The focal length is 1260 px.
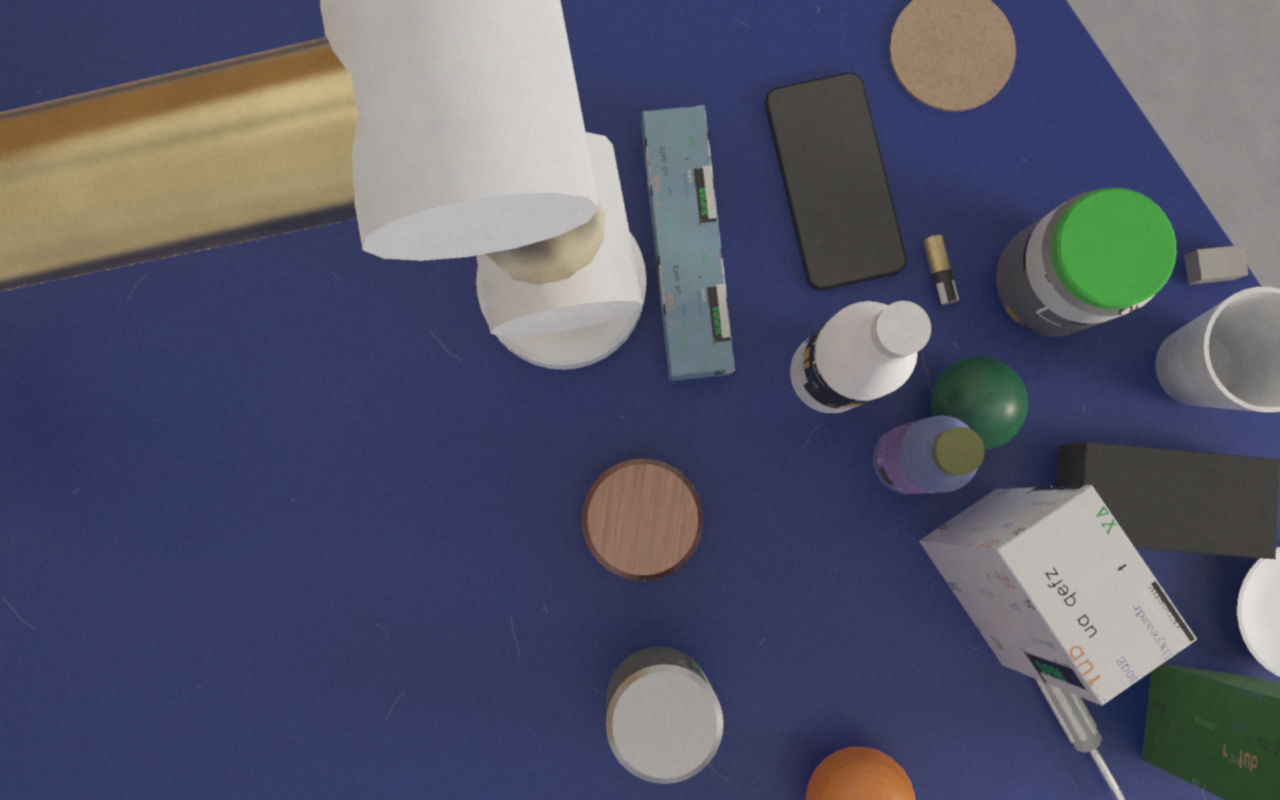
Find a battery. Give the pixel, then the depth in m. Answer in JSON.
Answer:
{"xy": [940, 270], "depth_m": 0.919}

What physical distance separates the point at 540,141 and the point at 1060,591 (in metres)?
0.443

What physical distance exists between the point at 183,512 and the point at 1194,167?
3.663 feet

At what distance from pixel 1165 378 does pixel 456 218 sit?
63.9cm

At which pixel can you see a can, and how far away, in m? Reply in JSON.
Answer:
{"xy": [642, 519], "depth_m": 0.878}

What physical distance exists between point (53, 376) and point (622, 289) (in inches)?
18.04

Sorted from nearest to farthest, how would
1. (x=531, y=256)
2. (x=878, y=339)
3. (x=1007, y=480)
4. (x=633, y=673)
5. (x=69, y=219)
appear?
(x=69, y=219) < (x=531, y=256) < (x=878, y=339) < (x=633, y=673) < (x=1007, y=480)

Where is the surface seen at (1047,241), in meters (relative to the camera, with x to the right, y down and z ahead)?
(0.267, -0.104, 0.827)

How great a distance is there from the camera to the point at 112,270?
919 millimetres

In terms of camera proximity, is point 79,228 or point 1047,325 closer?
point 79,228

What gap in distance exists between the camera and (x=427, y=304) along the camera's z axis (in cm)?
92.3

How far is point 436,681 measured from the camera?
90.0 cm

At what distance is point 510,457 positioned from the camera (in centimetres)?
91.5

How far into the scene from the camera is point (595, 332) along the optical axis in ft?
2.915

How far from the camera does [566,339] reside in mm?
887

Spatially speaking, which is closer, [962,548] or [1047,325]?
[962,548]

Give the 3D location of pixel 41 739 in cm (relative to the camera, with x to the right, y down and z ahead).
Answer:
(-42.2, 24.0, 89.0)

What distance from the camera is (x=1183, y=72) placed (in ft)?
4.321

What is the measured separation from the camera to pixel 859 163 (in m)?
0.930
